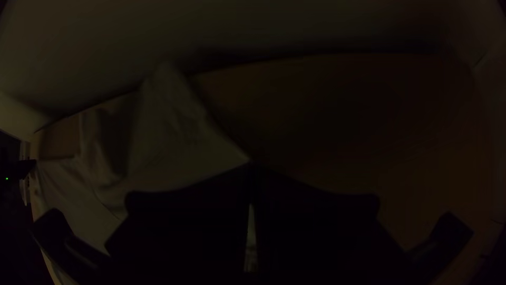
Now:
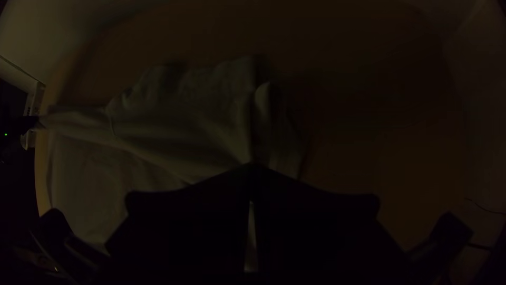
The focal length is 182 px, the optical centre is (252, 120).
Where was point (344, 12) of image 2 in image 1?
[392, 133]
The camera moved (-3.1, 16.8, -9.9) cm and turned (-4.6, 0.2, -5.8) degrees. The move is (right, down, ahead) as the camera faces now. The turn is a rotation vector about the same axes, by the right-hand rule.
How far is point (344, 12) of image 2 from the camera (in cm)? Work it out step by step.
In image 1: (392, 133)
Lens distortion: too large to triangulate
Depth ≈ 20.4 cm
